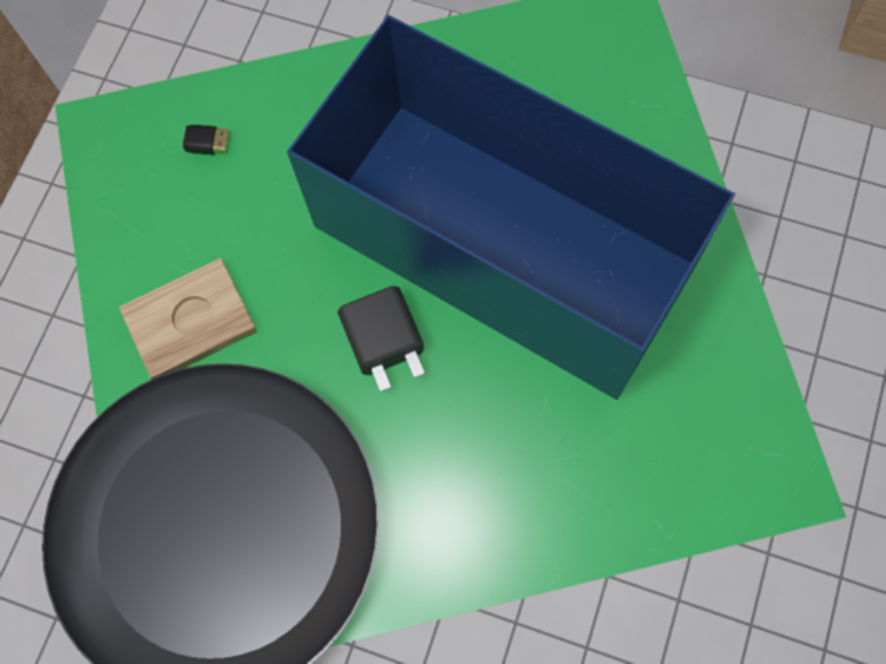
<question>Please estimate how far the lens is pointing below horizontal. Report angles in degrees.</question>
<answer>72</answer>
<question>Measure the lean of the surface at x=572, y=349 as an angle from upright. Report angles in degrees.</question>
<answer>0</answer>
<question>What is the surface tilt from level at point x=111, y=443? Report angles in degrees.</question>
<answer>31</answer>
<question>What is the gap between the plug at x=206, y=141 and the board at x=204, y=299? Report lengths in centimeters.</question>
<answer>7.7</answer>
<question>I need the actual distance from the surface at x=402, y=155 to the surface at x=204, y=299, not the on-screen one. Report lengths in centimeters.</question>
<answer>16.1</answer>
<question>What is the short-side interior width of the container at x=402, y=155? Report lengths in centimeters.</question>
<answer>10.1</answer>
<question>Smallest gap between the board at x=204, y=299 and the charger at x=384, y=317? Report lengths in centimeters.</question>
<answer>5.3</answer>
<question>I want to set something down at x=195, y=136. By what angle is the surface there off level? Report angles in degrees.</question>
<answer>2</answer>
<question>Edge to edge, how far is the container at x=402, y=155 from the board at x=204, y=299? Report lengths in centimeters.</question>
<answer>6.3</answer>
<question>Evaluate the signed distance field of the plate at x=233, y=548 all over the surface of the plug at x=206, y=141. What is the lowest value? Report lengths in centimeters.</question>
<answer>15.3</answer>
